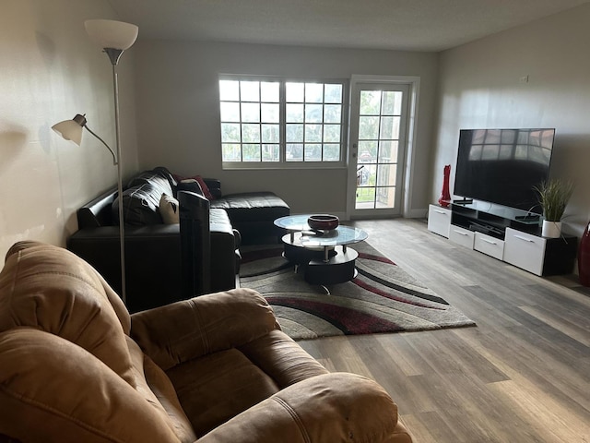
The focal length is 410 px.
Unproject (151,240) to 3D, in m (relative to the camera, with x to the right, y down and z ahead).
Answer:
(-0.88, 0.12, 2.48)

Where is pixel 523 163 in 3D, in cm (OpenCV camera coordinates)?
(224, -57, 398)

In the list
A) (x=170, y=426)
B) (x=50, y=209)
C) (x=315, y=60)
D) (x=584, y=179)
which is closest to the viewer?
(x=170, y=426)

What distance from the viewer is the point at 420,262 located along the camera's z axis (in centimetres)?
402

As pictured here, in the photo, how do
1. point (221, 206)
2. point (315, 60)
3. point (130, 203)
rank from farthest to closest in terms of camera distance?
1. point (315, 60)
2. point (221, 206)
3. point (130, 203)

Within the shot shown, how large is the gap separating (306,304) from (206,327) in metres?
1.52

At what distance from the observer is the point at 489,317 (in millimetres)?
2836

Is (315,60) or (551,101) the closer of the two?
(551,101)

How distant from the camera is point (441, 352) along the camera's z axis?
2.39 meters

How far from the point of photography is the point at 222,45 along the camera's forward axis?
509 cm

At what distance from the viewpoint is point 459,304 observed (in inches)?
120

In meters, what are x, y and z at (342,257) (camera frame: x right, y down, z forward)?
(0.40, 0.30, 3.44)

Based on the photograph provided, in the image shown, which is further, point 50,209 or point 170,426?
point 50,209

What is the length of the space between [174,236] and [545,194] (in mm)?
3196

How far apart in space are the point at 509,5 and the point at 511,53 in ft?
3.02

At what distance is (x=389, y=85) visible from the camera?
573 centimetres

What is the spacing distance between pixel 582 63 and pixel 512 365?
288 centimetres

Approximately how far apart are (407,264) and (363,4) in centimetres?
241

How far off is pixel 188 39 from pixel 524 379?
4.85 m

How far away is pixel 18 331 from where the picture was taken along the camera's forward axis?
762 mm

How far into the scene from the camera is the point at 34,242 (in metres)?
1.25

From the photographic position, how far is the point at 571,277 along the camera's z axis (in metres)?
3.60

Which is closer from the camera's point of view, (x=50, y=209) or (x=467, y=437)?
(x=467, y=437)
